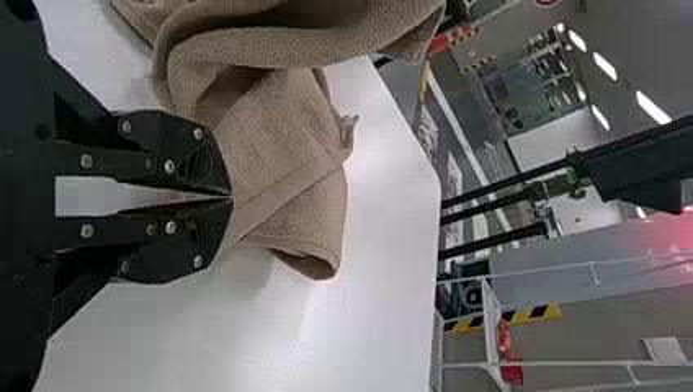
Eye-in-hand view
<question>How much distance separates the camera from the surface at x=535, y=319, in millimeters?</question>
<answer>Around 2078 mm</answer>
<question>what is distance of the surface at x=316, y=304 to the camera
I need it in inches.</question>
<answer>Around 13 in</answer>
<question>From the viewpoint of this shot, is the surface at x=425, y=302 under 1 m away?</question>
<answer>Yep</answer>
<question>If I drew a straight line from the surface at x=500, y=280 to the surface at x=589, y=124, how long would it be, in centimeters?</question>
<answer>Around 563 cm</answer>
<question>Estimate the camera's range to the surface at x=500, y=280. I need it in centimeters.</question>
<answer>Around 242 cm</answer>
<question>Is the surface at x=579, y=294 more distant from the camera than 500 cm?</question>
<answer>Nope</answer>
